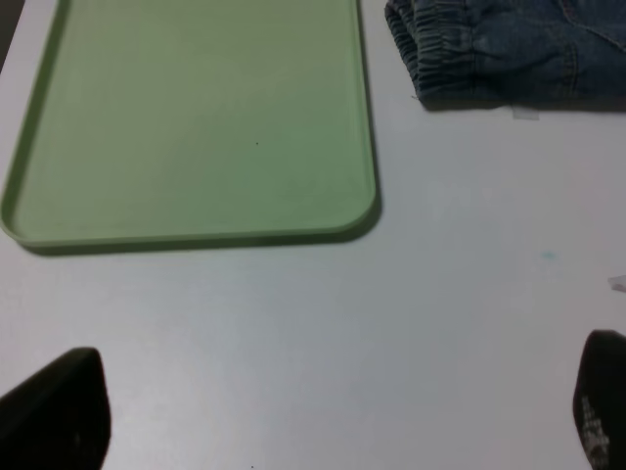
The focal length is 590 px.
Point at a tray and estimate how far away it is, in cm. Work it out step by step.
Location: (186, 121)
Endpoints: (23, 124), (368, 117)
Size in pixels = √((368 - 23)² + (124 - 117)²) = 345 px
Physical size ≈ 27.5 cm
Distance = focal length × physical size / size in pixels = 590 × 27.5 / 345 = 47.0 cm
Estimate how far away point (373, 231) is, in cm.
42.0
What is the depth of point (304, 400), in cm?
35.0
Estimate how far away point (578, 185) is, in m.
0.432
